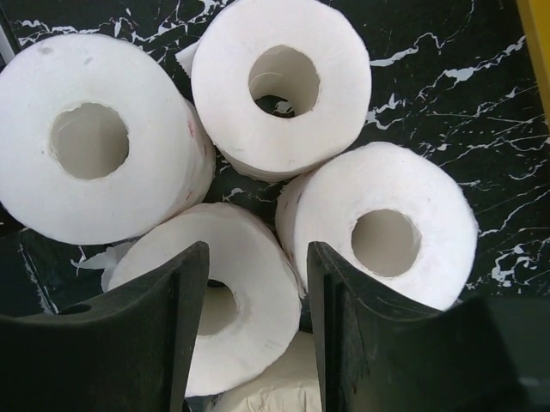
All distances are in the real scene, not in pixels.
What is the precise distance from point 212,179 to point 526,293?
316 millimetres

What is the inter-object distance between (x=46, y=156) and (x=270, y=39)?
136 millimetres

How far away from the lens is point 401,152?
188mm

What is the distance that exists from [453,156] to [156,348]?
0.311m

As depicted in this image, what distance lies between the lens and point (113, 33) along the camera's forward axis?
27.9 cm

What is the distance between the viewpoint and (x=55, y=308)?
0.949 feet

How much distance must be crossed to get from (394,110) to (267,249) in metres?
0.190

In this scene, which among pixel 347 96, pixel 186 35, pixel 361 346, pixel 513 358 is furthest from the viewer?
pixel 186 35

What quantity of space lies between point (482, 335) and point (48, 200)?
197mm

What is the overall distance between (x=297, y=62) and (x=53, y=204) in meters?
0.159

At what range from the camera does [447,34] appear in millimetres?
302

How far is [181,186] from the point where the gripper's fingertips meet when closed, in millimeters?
57

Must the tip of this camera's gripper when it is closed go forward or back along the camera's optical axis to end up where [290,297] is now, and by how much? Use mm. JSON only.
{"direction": "forward", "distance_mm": 50}

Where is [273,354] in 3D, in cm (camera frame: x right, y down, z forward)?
(-0.1, 8.7, 20.1)

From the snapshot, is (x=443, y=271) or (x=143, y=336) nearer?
(x=143, y=336)

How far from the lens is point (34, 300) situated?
0.933ft

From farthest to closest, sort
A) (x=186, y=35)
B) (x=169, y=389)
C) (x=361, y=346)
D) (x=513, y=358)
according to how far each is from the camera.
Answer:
(x=186, y=35) → (x=169, y=389) → (x=361, y=346) → (x=513, y=358)

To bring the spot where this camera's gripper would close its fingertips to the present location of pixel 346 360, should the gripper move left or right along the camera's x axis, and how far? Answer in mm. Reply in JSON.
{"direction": "right", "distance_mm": 24}

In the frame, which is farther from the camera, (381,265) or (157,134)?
(381,265)

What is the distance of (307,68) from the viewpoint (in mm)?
205

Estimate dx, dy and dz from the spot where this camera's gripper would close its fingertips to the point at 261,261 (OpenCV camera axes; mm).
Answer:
(0, 14, 47)

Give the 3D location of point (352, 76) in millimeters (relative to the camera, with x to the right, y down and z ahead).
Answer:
(45, -77, 196)

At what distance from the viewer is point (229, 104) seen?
19.1 centimetres

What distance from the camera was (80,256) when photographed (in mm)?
290

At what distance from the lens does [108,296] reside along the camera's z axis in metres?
0.084

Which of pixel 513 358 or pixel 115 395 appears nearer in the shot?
pixel 513 358

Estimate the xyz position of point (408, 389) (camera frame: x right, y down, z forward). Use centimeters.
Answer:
(2.0, 2.7, 5.0)
